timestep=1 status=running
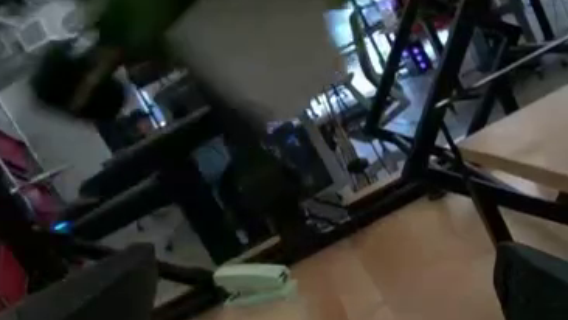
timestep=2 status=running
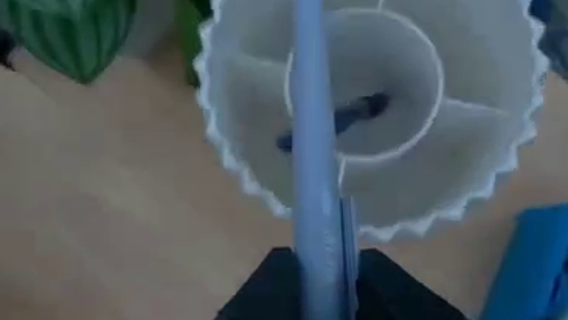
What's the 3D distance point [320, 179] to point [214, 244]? roughly 33.5 centimetres
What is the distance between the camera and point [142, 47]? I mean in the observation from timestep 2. roughly 46.4 centimetres
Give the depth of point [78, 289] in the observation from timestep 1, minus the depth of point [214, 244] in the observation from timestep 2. -34.5 centimetres
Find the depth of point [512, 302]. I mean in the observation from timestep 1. roughly 9.8 centimetres
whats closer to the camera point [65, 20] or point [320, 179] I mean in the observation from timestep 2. point [320, 179]
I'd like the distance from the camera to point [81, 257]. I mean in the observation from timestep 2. roughly 44.1 centimetres
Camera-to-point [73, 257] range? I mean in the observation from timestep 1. roughly 75.1 centimetres
